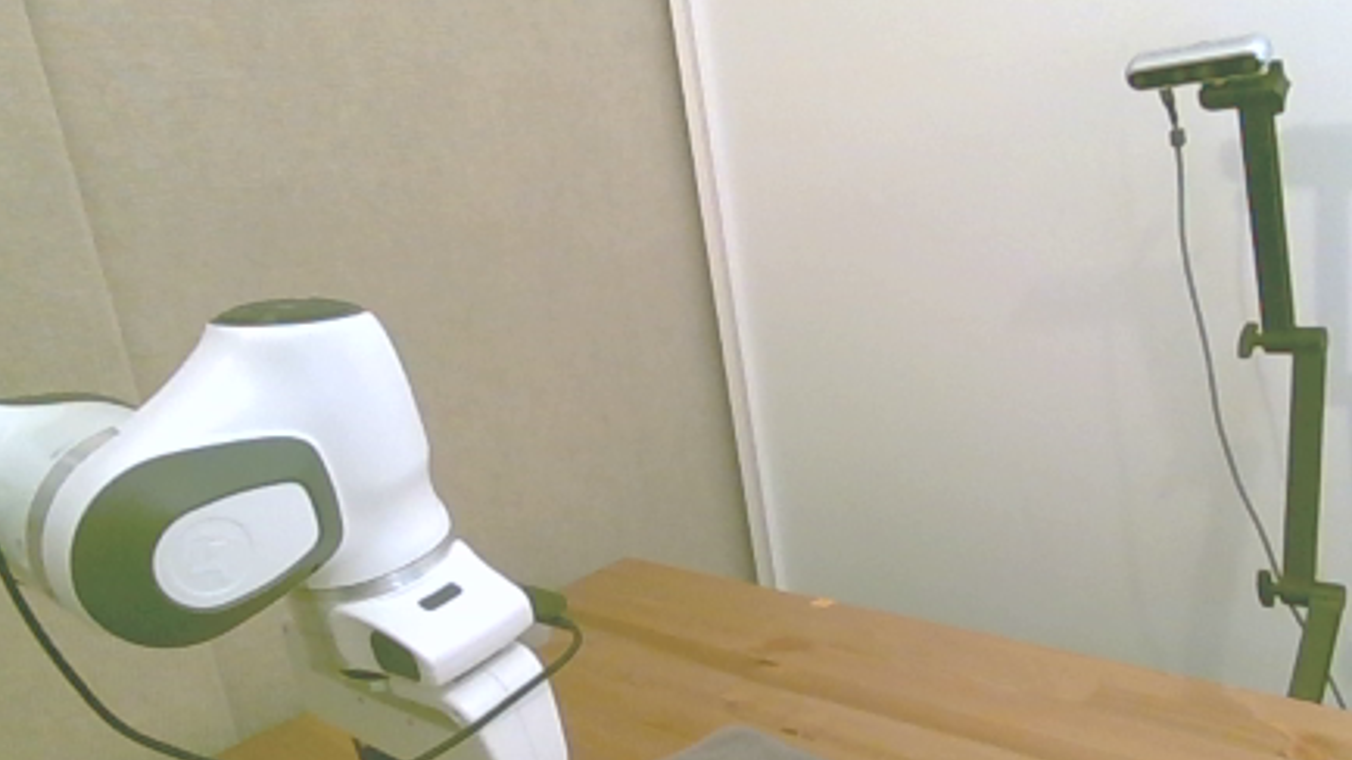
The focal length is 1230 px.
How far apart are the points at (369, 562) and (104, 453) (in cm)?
12.4
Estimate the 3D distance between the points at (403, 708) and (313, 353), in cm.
19.8
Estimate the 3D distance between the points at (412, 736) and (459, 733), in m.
0.049
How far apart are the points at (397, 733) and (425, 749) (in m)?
0.025
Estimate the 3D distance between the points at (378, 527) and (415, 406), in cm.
6.2
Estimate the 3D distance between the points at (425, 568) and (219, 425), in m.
0.123
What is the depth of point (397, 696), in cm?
64.5
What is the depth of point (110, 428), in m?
0.551
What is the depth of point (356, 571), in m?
0.591
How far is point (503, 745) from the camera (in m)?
0.590
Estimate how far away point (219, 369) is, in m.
0.547
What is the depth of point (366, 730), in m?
0.679
